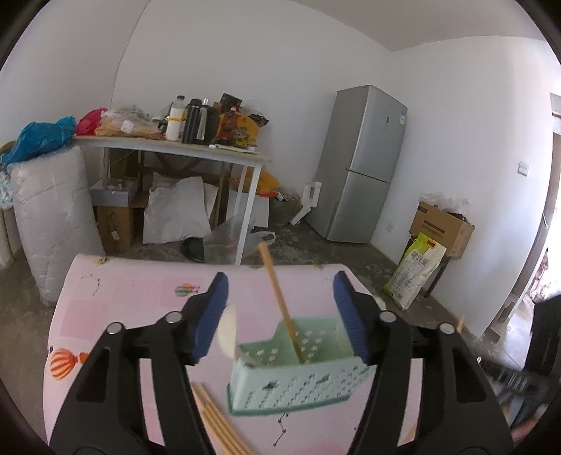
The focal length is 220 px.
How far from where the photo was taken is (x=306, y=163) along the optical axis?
7.622 feet

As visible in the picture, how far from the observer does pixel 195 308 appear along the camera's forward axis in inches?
3.06

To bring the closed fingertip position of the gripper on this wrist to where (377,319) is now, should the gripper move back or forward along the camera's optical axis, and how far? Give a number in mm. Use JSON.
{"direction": "back", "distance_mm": 53}

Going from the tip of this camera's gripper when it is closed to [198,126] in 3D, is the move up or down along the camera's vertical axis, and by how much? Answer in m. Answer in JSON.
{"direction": "up", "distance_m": 0.508}

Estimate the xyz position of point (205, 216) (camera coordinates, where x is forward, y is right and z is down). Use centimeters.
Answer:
(151.3, -55.5, -4.9)

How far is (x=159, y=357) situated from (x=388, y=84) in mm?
3068

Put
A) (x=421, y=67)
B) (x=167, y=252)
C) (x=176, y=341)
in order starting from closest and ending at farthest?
1. (x=176, y=341)
2. (x=167, y=252)
3. (x=421, y=67)

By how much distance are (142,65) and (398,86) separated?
2.90m

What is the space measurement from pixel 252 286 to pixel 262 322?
0.364 ft

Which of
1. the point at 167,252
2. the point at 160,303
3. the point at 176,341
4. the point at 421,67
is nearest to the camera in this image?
the point at 176,341

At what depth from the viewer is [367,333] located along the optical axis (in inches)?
2.86

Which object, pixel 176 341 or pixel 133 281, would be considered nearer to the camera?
pixel 176 341

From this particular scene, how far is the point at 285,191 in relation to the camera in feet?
7.13

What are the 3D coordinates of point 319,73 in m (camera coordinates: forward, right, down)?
(1.939, 0.413, -1.652)

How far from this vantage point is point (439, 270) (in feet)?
4.58

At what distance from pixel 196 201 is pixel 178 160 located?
55.4 cm

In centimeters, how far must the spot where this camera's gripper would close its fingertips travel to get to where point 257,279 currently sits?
38.8

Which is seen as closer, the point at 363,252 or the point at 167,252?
the point at 167,252

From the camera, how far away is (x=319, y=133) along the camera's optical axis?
2226 mm

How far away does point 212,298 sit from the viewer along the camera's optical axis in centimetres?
8.8

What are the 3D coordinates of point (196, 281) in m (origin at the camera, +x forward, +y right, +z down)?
(0.429, -0.184, 0.127)

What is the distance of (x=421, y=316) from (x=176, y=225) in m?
1.87

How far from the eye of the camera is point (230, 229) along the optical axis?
4.890 ft

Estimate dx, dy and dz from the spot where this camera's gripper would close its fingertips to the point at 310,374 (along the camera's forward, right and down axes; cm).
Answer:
(3.8, 2.8, 11.1)

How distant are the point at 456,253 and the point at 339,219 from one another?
3.753 feet

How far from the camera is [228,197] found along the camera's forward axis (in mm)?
1750

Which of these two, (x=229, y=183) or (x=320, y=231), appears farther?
(x=320, y=231)
